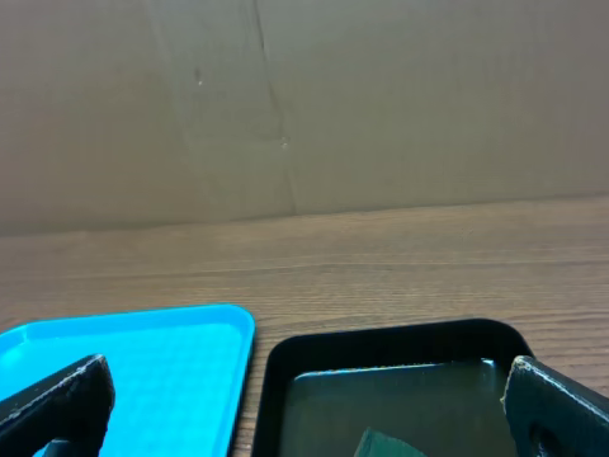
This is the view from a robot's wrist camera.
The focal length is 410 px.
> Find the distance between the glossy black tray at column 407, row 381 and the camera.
31.5 centimeters.
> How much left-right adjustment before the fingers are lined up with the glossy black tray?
Right 7.6 centimeters.
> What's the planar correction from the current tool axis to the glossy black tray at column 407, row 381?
Right 7.6 centimeters / down 16.8 centimeters.
